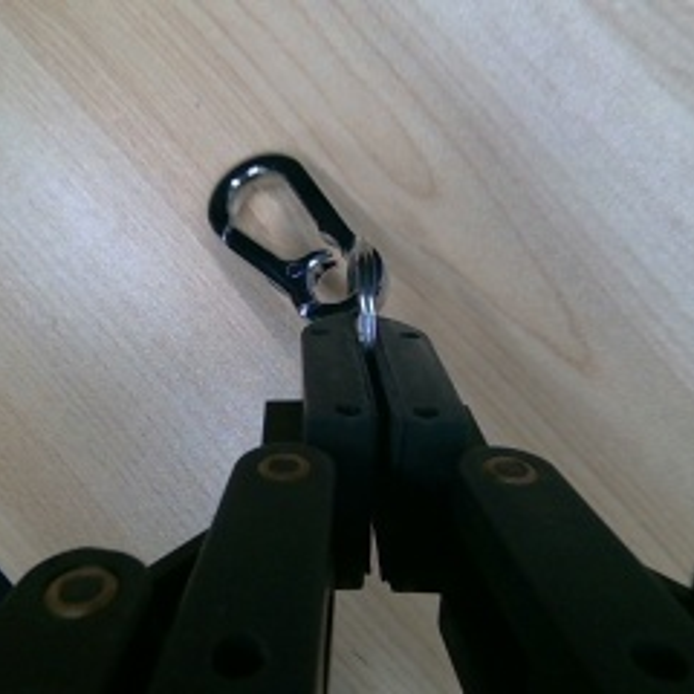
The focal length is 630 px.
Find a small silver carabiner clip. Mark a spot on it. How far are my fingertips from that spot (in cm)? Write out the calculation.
Where the fingertips would meet: pixel (358, 383), depth ≈ 11.2 cm
Small silver carabiner clip: pixel (293, 273), depth ≈ 13.6 cm
Ahead = object depth - fingertip depth = 13.6 - 11.2 = 2.4 cm
Right of the fingertips ≈ -1.2 cm
Down from the fingertips ≈ -2.2 cm
Distance = √(ahead² + right² + down²) = √(2.4² + (-1.2)² + (-2.2)²) = 3.5 cm
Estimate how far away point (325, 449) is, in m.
0.079
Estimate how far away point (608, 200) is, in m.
0.129
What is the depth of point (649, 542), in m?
0.131
